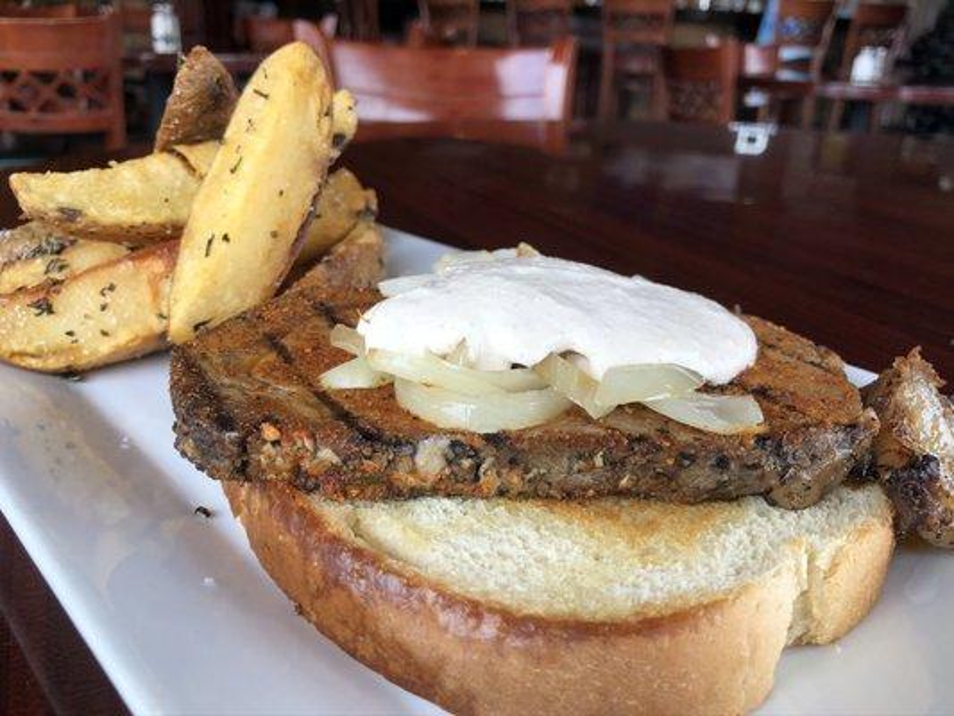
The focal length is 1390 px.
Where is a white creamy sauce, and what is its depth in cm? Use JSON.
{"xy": [559, 317], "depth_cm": 27.4}
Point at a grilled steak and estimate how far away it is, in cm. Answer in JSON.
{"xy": [553, 459], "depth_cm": 26.3}
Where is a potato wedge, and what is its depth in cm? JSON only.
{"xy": [256, 194], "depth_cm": 32.3}
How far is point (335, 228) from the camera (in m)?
0.39
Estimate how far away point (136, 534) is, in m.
0.29
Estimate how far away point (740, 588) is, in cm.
26.1
